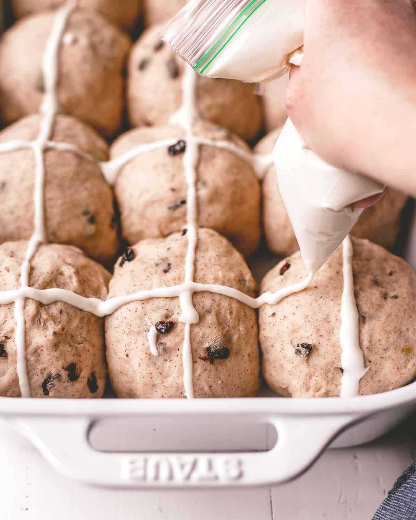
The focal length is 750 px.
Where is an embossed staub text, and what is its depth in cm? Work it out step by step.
Location: (181, 468)
Endpoints: (121, 468), (243, 468)
Size in the image = 243 - 121 = 122 px
Actual size ~ 5.1 cm
Distance from the camera = focal length * actual size / size in the image = 750 * 5.1 / 122 = 31.4 cm
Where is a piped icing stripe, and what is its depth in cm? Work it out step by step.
Location: (350, 329)
Endpoints: (347, 237), (352, 395)
Size in the image = sqrt((352 - 347)**2 + (395 - 237)**2) = 158 px
Actual size ~ 7.5 cm
Distance from the camera = focal length * actual size / size in the image = 750 * 7.5 / 158 = 35.6 cm
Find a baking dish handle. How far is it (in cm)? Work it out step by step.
Location: (181, 467)
Endpoints: (46, 456), (355, 420)
Size in the image = sqrt((355 - 46)**2 + (456 - 420)**2) = 311 px
Actual size ~ 13.1 cm
Distance from the camera = focal length * actual size / size in the image = 750 * 13.1 / 311 = 31.6 cm
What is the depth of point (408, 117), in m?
0.26
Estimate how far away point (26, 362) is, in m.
0.35
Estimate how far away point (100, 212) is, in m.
0.42
